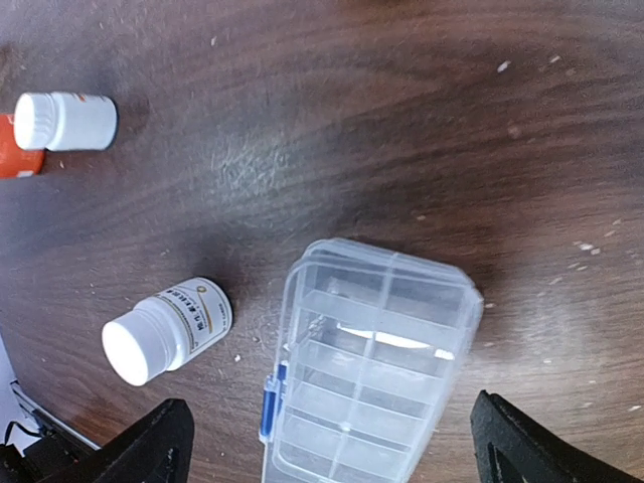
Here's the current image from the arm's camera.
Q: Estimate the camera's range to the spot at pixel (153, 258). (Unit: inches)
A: 7.0in
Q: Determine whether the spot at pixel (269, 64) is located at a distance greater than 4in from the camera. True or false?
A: true
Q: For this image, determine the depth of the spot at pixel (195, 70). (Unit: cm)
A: 14.7cm
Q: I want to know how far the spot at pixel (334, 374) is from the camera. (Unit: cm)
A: 15.1cm
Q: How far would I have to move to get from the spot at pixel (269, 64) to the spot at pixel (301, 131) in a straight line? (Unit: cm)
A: 3.5cm
